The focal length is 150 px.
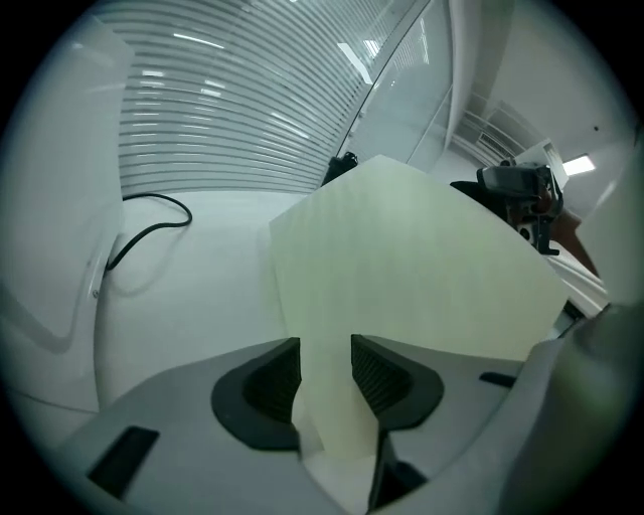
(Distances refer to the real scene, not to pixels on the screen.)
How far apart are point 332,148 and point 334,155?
1.37 inches

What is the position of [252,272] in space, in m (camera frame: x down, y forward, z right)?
(0.018, 0.218, -0.110)

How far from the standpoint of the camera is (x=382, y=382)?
2.73 inches

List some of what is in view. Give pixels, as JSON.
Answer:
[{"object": "board", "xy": [413, 263]}]

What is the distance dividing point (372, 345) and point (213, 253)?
0.797 feet

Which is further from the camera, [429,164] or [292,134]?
[429,164]

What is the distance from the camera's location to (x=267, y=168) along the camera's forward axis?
43.2 centimetres

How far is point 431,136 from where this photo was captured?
128.9 centimetres

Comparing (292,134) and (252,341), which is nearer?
(252,341)

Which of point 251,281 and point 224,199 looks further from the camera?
point 224,199

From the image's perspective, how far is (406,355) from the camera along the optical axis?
0.218 feet

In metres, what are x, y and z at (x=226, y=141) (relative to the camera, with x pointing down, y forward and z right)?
(-0.304, 0.286, -0.248)

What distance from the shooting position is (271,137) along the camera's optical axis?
1.199 feet

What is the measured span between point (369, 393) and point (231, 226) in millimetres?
326

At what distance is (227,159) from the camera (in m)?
0.322

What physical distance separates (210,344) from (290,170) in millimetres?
567

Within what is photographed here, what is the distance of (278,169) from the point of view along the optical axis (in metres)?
0.464

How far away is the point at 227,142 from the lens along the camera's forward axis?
0.291 metres
